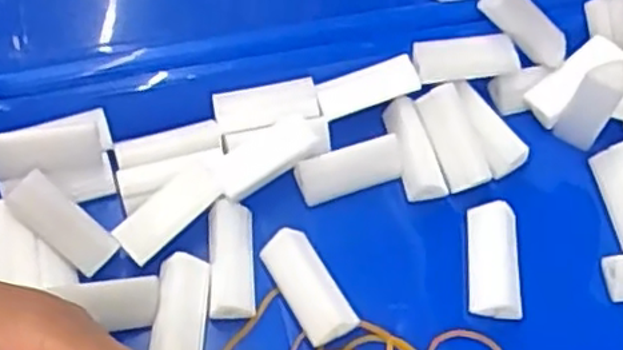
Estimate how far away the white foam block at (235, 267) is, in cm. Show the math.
Endpoints: (231, 201), (233, 321)
Real size ≈ 4.8 cm
Apparent size = √((233 − 231)² + (321 − 201)²) = 120 px
Focal length ≈ 790 px
Depth = focal length × real size ÷ apparent size = 790 × 4.8 ÷ 120 = 31.6 cm
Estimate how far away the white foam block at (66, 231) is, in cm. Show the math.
Endpoints: (10, 182), (104, 266)
Real size ≈ 4.9 cm
Apparent size = √((104 − 10)² + (266 − 182)²) = 126 px
Depth = focal length × real size ÷ apparent size = 790 × 4.9 ÷ 126 = 30.7 cm
